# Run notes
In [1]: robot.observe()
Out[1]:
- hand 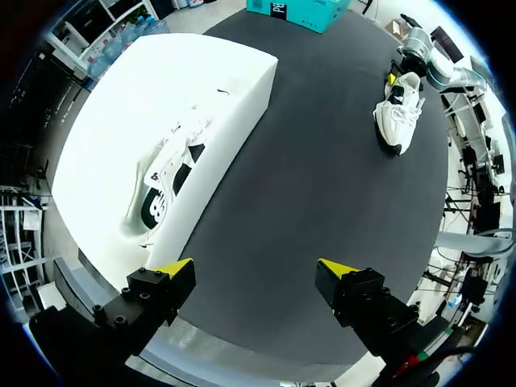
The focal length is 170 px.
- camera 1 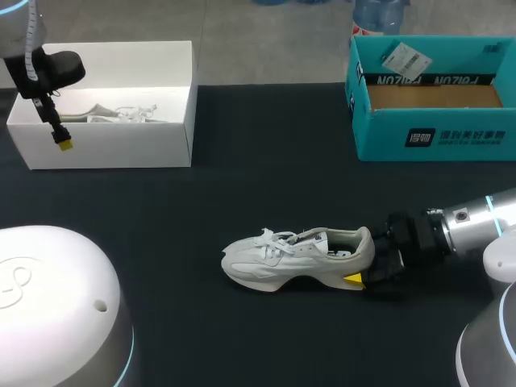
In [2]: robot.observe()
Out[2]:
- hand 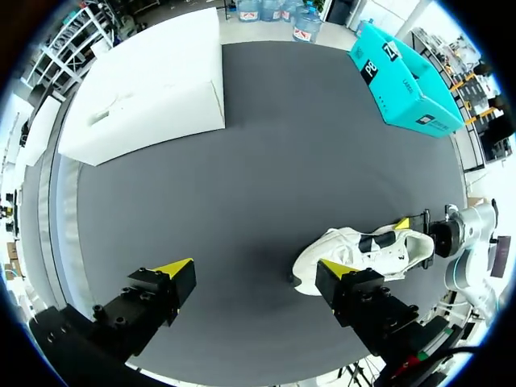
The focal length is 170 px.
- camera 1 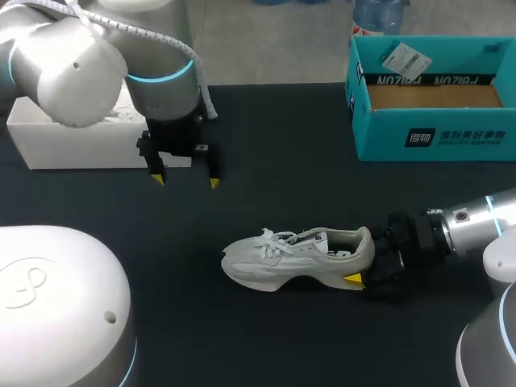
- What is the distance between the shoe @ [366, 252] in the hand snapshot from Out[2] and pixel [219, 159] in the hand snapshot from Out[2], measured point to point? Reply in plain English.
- Straight line: 0.299 meters.
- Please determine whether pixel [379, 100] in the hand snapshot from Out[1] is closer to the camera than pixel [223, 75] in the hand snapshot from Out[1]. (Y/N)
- N.
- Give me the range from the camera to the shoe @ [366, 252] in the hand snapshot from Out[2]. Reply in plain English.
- Approximately 0.220 meters.
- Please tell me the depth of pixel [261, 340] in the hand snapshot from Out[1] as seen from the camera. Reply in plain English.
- Maybe 0.290 meters.
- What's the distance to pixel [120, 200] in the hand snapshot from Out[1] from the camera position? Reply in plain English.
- Estimated at 0.285 meters.
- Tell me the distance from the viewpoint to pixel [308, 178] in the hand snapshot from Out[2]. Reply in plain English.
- 0.300 meters.
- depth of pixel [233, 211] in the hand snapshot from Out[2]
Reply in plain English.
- It's about 0.292 meters away.
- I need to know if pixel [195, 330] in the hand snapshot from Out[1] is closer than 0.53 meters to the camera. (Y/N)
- Y.
